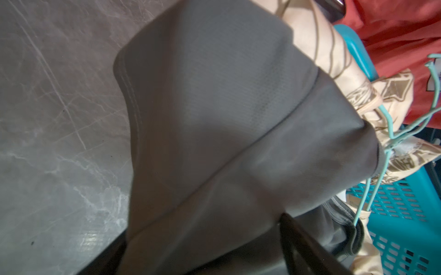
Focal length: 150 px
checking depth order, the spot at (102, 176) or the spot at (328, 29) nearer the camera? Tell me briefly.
The spot at (328, 29) sits closer.

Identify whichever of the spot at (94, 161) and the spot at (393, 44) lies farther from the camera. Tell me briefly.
The spot at (393, 44) is deeper.

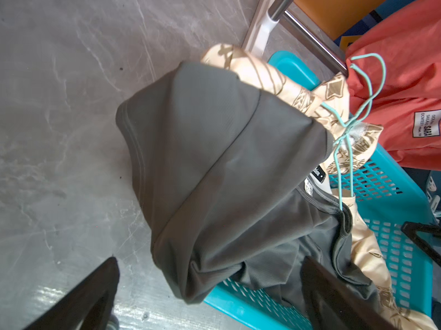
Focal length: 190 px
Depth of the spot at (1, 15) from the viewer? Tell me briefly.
Somewhere near 0.189 m.

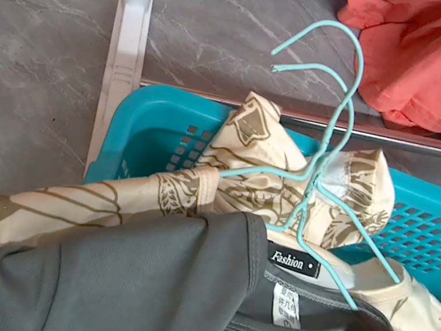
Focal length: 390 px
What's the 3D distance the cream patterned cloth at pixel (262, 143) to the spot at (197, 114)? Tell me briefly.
roughly 0.045 m

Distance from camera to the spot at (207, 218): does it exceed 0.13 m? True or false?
True

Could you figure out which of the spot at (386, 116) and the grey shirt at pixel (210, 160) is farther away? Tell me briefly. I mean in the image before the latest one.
Looks like the spot at (386, 116).

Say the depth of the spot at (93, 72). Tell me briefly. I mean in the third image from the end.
Maybe 0.162 m.

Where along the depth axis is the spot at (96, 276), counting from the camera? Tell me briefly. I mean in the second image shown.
It's about 0.077 m away.

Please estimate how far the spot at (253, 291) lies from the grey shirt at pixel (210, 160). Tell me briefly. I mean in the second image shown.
approx 0.144 m

